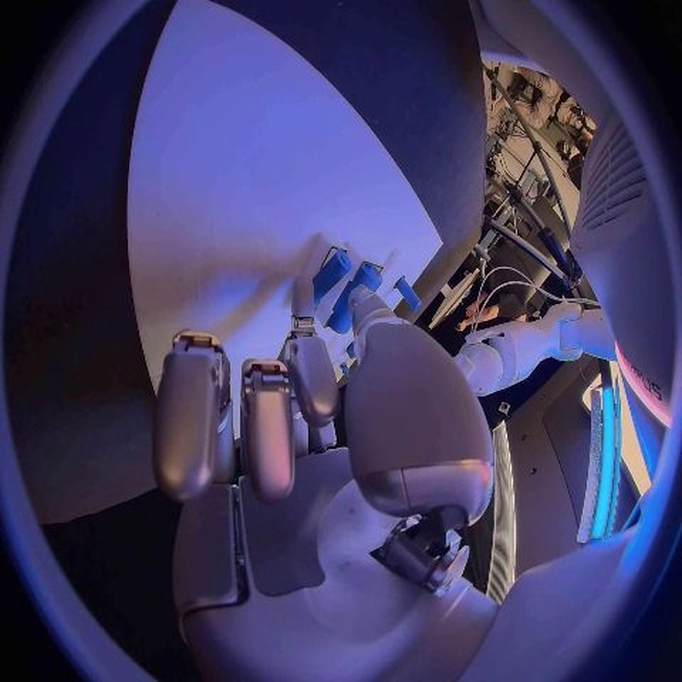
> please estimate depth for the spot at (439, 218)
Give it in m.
From the lens, the spot at (439, 218) is about 0.234 metres away.
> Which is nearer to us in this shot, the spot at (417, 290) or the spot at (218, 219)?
Between the spot at (218, 219) and the spot at (417, 290), the nearer to the camera turns out to be the spot at (218, 219).
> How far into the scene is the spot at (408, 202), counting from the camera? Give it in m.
The depth of the spot at (408, 202) is 0.164 metres.
